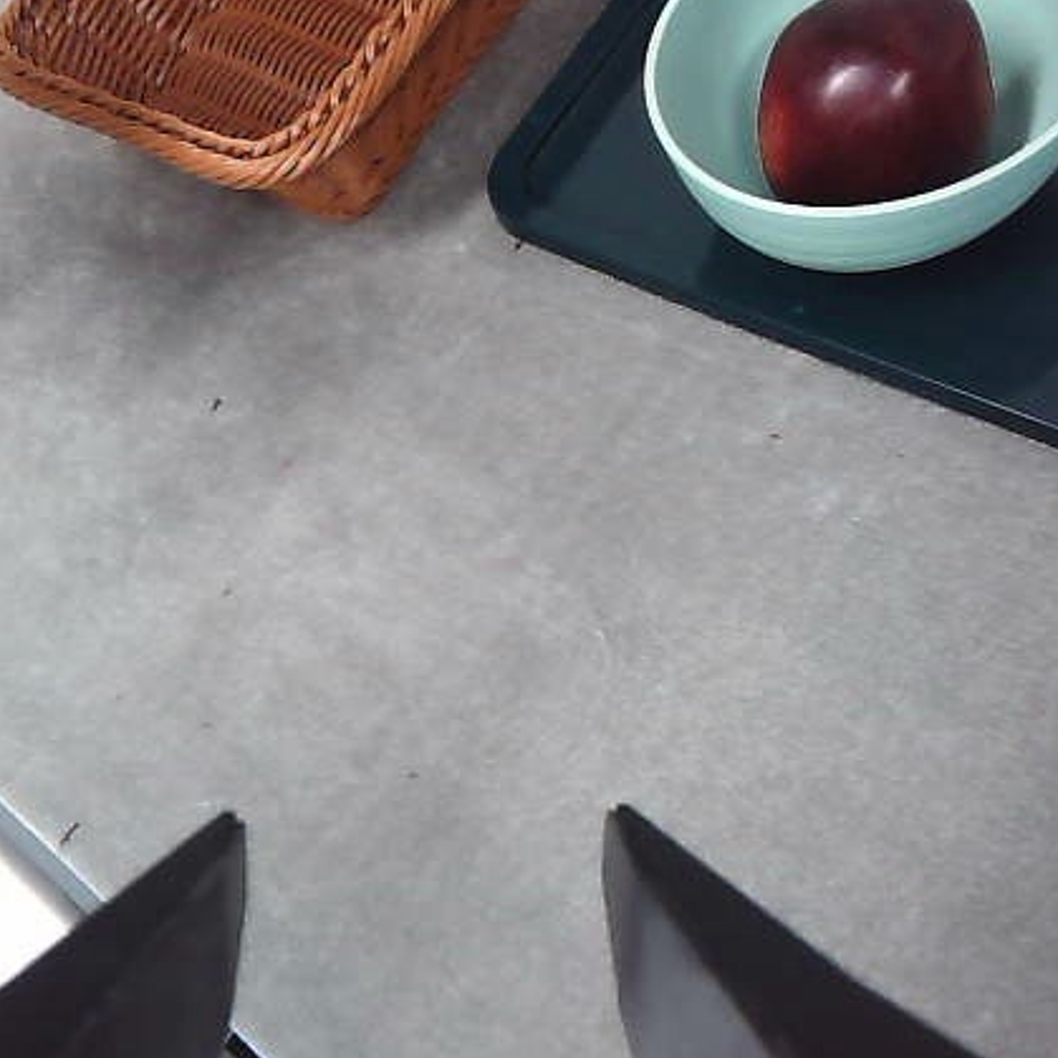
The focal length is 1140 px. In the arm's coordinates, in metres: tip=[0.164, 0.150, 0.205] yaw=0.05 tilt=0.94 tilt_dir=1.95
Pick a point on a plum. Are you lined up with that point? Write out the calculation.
Plum: pixel (877, 92)
Going straight down, the gripper lands at: (725, 1041)
Gap right in the image ~ 0.077 m
Gap up in the image ~ 0.215 m
Image right, in the arm's axes = (cos(yaw), sin(yaw)) = (cos(0.05), sin(0.05)) = (0.999, 0.050)
Image up, in the arm's axes = (-sin(yaw), cos(yaw)) = (-0.050, 0.999)
Move = gap right * image right + gap up * image up = 0.077 * (0.999, 0.050) + 0.215 * (-0.050, 0.999) = (0.066, 0.219) m
New position = tip + move = (0.164, 0.150) + (0.066, 0.219) = (0.230, 0.369) m
Distance to move = sqrt(0.066**2 + 0.219**2) = 0.229 m
Lined up (within 0.02 m)? 0.229 >= 0.02, so no
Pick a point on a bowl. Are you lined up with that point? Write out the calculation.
Bowl: pixel (703, 157)
Going straight down, the gripper lands at: (725, 1041)
Gap right in the image ~ 0.031 m
Gap up in the image ~ 0.232 m
Image right, in the arm's axes = (cos(yaw), sin(yaw)) = (cos(0.05), sin(0.05)) = (0.999, 0.050)
Image up, in the arm's axes = (-sin(yaw), cos(yaw)) = (-0.050, 0.999)
Move = gap right * image right + gap up * image up = 0.031 * (0.999, 0.050) + 0.232 * (-0.050, 0.999) = (0.019, 0.233) m
New position = tip + move = (0.164, 0.150) + (0.019, 0.233) = (0.183, 0.383) m
Distance to move = sqrt(0.019**2 + 0.233**2) = 0.234 m
Lined up (within 0.02 m)? 0.234 >= 0.02, so no
